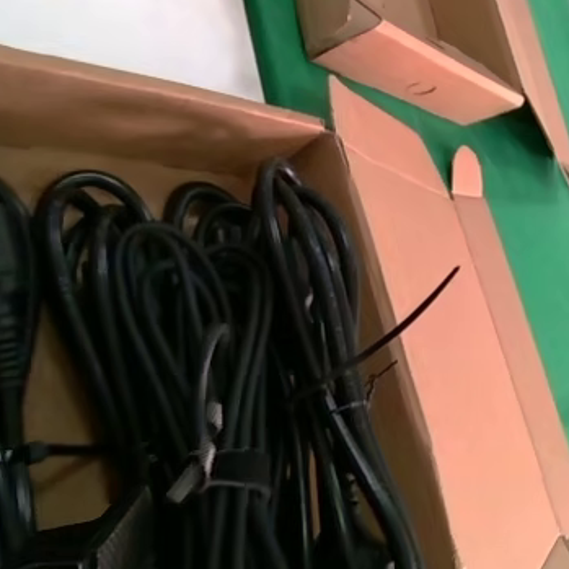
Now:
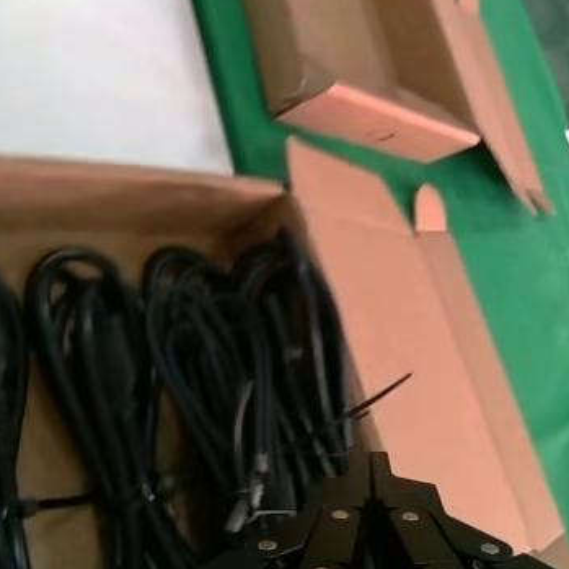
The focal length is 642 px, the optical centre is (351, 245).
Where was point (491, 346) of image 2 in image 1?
[524, 320]
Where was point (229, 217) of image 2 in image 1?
[264, 152]
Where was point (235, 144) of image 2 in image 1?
[270, 82]
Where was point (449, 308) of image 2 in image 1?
[483, 277]
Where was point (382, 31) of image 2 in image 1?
out of view
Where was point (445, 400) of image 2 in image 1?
[480, 371]
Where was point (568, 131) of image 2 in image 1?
out of view
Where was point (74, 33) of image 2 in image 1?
out of view
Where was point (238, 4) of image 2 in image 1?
out of view
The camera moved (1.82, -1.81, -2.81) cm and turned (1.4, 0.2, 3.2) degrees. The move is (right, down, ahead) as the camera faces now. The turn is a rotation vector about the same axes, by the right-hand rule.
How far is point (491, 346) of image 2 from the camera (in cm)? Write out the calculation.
Match in image 1: (524, 320)
Lens distortion: small
Corrected for the turn = (524, 320) rotated by (-1.4, -0.2, -3.2) degrees = (526, 326)
Parallax in x = 526 - 491 = 35 px
Pixels from centre = 526 - 351 = 175 px
Depth = (focal length * move right - pixels from centre * move ahead) / parallax = (642 * 1.82 - 175 * (-2.81)) / 35 = (1168.44 - (-491.75)) / 35 = 1660.19 / 35 = 47.4 cm
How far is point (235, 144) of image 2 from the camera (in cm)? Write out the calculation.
Match in image 1: (270, 82)
Lens distortion: small
Corrected for the turn = (270, 82) rotated by (-1.4, -0.2, -3.2) degrees = (260, 103)
Parallax in y = 103 - 144 = -41 px
Pixels from centre = 103 - 245 = -142 px
Depth = (focal length * move down - pixels from centre * move ahead) / parallax = (642 * (-1.81) - (-142) * (-2.81)) / (-41) = (-1162.02 - 399.02) / (-41) = -1561.04 / (-41) = 38.1 cm
